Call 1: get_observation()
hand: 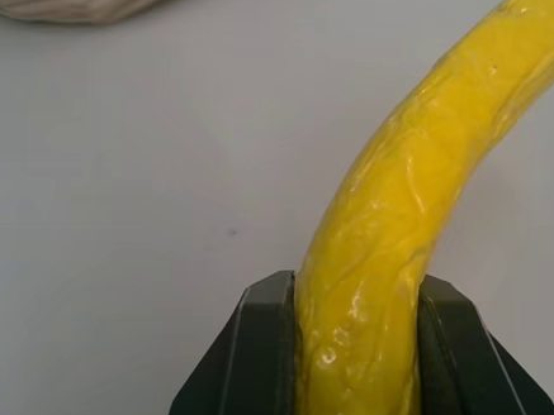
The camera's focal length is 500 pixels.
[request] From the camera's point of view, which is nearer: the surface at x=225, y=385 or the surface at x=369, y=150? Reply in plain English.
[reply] The nearer one is the surface at x=225, y=385.
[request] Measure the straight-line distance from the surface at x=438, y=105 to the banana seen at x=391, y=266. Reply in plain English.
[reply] Close to 3.1 cm.
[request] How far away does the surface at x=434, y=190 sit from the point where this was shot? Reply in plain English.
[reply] Looks like 7.6 cm.
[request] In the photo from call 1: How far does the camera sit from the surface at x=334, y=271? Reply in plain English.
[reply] I'd say 7.0 cm.
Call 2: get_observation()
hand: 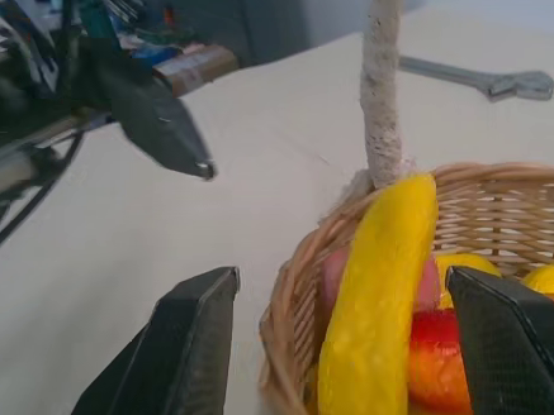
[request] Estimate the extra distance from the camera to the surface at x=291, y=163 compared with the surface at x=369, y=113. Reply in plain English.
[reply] That's about 26.8 cm.
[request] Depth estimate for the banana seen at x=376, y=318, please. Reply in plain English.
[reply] Approximately 17.3 cm.
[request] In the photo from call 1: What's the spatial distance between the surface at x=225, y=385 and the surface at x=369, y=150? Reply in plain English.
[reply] 4.6 cm or so.
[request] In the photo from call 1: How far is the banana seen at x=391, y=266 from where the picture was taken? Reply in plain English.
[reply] Maybe 6.9 cm.
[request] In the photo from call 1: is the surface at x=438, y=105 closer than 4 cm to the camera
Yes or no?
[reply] No.
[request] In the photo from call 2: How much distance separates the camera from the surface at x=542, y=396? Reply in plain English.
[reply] Somewhere near 6.1 cm.
